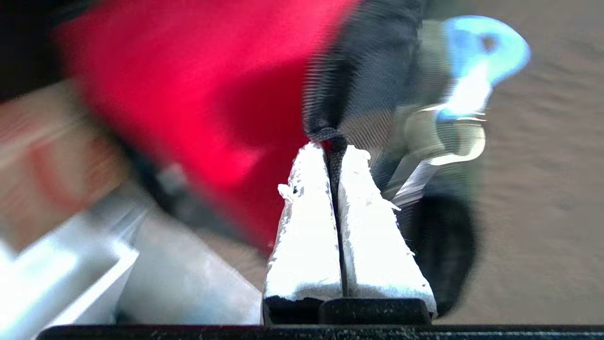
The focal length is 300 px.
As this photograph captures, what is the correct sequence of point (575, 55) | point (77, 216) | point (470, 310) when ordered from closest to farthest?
point (575, 55) → point (470, 310) → point (77, 216)

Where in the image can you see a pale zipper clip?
[467, 71]

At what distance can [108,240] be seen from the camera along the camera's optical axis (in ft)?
2.09

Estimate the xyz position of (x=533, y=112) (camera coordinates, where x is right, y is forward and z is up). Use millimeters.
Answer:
(199, 260, 51)

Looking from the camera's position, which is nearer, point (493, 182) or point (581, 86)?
point (581, 86)

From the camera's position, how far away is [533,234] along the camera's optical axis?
0.32 m

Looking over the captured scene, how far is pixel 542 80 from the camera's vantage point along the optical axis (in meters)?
0.24

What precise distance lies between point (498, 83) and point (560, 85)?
0.139 feet

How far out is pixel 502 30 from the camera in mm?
239

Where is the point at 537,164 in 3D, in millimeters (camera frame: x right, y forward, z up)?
(218, 282, 7)

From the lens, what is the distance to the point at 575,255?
31.5cm

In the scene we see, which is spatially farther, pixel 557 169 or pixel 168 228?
pixel 168 228

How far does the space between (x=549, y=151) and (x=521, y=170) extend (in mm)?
29

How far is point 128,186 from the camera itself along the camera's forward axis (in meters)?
0.73

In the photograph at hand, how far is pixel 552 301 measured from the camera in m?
0.36

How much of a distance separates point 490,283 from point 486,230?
9.1cm

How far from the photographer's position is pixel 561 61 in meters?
0.23
